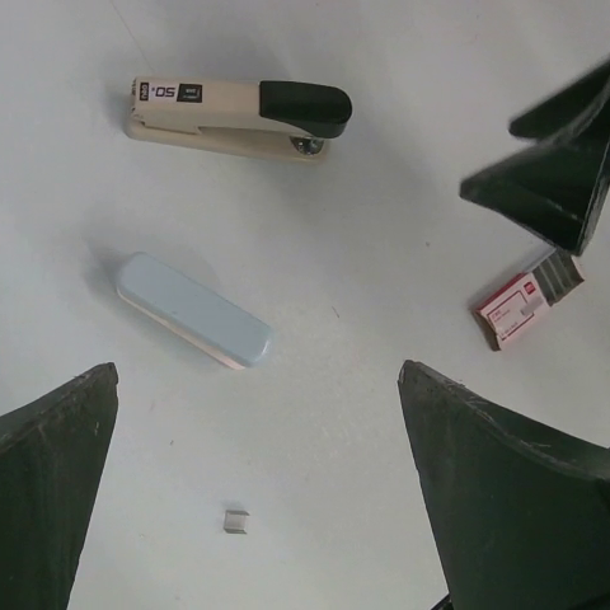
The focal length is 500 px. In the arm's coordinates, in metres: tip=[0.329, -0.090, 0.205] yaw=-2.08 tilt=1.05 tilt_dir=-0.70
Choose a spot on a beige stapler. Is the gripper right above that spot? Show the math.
Beige stapler: at (267, 120)
Spot straight below the gripper: (172, 373)
Offset right in the picture ≈ 0.053 m
Offset up in the picture ≈ 0.165 m
Picture right, in the arm's axes = (cos(yaw), sin(yaw)) = (cos(-2.08), sin(-2.08)) = (-0.487, -0.873)
Picture up, in the arm's axes = (-sin(yaw), cos(yaw)) = (0.873, -0.487)
Move = offset right * picture right + offset up * picture up = 0.053 * (-0.487, -0.873) + 0.165 * (0.873, -0.487) = (0.118, -0.127) m
Target = tip + move = (0.329, -0.090) + (0.118, -0.127) = (0.447, -0.217) m
Distance to move = sqrt(0.118^2 + (-0.127)^2) = 0.173 m
Lined up (within 0.02 m)? 0.173 >= 0.02, so no
